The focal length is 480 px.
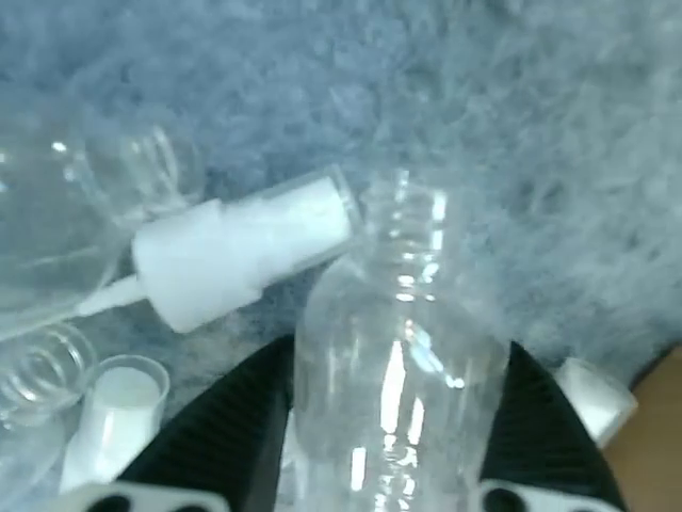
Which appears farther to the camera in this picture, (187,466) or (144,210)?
(144,210)

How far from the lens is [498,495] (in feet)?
0.24

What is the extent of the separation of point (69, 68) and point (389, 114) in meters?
0.06

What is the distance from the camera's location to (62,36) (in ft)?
0.31

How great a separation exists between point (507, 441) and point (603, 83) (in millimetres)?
72

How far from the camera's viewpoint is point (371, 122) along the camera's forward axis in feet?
0.33

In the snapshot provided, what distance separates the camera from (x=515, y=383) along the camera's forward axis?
103 millimetres

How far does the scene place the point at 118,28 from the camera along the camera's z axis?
93 millimetres

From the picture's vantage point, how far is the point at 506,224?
0.351ft

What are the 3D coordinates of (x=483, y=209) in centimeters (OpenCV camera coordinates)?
(2.9, -1.0, 10.6)

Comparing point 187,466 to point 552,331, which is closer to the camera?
point 187,466

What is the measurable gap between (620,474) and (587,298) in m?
0.04

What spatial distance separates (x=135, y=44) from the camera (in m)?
0.09

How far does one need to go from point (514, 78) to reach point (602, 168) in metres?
0.03

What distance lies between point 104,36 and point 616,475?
0.15 metres

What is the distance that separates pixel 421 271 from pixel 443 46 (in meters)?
0.04

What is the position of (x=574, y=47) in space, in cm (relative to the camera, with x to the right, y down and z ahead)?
(4.3, -4.0, 9.3)

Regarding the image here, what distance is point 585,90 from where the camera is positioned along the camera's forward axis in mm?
96

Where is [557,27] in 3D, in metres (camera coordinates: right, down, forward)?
(0.039, -0.044, 0.092)

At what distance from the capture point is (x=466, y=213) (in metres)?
0.11

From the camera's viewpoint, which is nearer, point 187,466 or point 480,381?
point 187,466
